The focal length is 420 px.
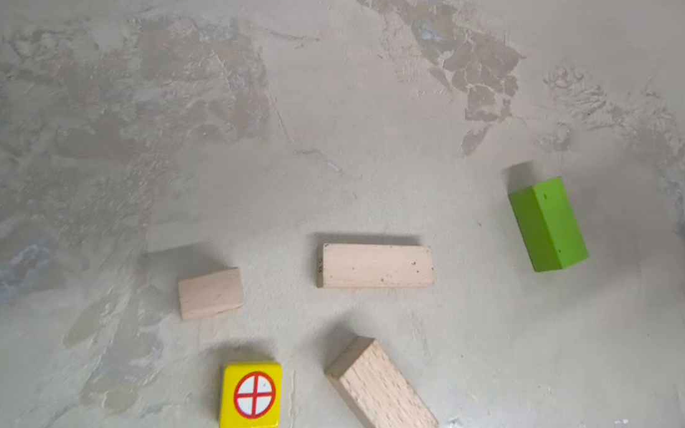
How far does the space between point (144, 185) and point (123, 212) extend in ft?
0.06

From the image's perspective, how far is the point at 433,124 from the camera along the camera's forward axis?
31.5cm

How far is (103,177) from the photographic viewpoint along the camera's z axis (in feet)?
0.80

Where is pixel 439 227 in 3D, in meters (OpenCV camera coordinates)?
(0.071, 0.008, 0.299)

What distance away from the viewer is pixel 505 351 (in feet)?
0.97

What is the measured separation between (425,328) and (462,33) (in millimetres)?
229

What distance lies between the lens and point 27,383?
21.8cm

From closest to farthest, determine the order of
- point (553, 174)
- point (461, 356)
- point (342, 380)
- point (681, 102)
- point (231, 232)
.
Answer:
point (342, 380), point (231, 232), point (461, 356), point (553, 174), point (681, 102)

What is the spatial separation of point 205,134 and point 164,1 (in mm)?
86

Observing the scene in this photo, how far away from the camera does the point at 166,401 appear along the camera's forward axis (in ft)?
0.76

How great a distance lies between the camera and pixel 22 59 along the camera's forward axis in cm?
24.3

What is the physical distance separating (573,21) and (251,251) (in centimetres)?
37.4

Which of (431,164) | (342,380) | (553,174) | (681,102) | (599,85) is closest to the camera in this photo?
(342,380)

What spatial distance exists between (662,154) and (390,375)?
36.5 centimetres

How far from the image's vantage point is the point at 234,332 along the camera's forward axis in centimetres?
24.7

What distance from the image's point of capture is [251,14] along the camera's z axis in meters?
0.29

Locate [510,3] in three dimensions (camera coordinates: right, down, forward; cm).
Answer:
(15.7, -18.4, 36.8)

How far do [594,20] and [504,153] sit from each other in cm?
20.4

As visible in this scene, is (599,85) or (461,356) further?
(599,85)

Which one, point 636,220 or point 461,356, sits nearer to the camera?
point 461,356

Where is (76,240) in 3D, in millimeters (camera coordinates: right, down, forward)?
(-136, 12, 234)

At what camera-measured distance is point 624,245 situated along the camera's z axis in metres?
0.35

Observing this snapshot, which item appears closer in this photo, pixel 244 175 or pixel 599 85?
pixel 244 175
